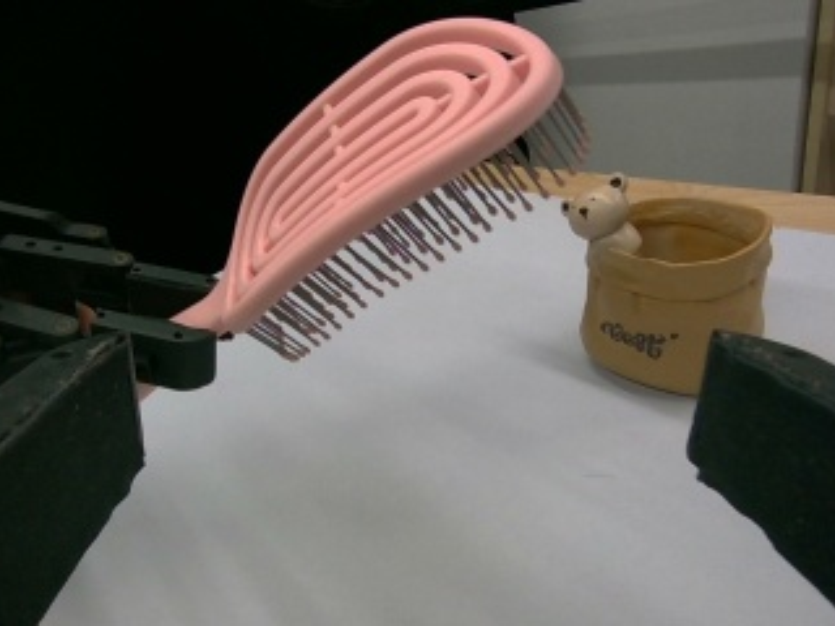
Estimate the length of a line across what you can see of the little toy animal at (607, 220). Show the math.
Actual size ≈ 3.1 cm
Edges: (592, 190), (622, 248)
Size in pixels = √((622 − 592)² + (248 − 190)²) = 65 px
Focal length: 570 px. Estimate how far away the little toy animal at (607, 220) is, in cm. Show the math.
Distance from the camera = focal length × actual size / size in pixels = 570 × 3.1 / 65 = 27.2 cm
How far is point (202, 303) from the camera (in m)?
0.199
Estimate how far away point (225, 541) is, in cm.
28.5
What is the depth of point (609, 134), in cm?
157.0
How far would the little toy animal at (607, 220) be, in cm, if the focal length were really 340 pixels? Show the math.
Distance from the camera = focal length × actual size / size in pixels = 340 × 3.1 / 65 = 16.2 cm
